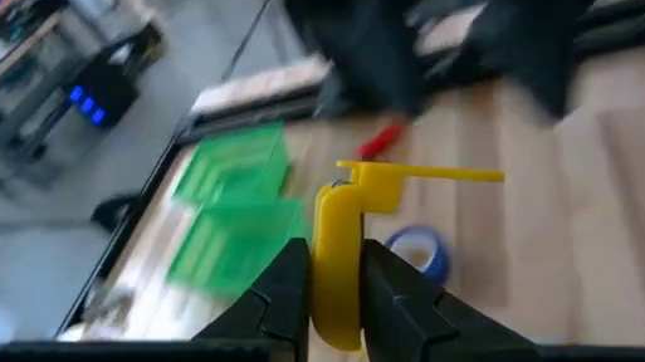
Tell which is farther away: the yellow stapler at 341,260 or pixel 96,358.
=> yellow stapler at 341,260
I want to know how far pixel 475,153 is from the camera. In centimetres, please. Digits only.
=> 47.4
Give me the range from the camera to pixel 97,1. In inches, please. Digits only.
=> 151.1
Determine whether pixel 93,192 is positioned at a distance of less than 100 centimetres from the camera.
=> no
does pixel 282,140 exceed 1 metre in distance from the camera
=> no
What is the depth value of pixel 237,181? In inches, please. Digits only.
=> 24.8
